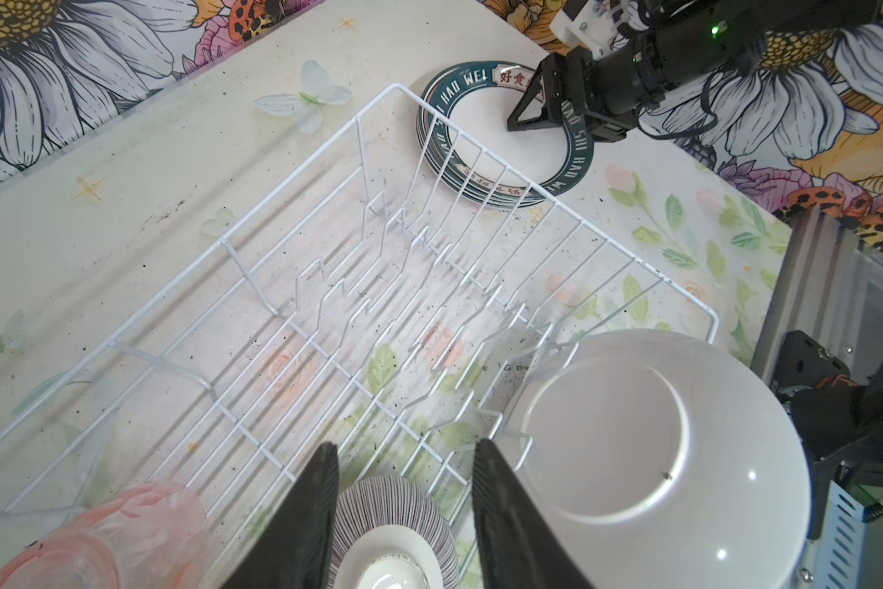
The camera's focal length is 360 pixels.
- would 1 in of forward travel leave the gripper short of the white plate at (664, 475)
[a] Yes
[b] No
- a
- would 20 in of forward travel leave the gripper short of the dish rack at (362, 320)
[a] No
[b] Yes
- a
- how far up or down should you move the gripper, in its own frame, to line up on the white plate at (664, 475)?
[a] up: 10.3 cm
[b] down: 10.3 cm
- b
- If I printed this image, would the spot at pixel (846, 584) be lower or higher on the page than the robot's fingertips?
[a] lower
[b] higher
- a
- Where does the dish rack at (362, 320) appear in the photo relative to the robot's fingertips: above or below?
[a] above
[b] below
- a
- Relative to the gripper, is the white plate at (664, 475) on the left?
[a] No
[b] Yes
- a
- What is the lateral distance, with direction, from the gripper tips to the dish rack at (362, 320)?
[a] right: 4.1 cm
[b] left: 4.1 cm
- b
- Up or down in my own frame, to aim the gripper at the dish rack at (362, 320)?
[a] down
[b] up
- a
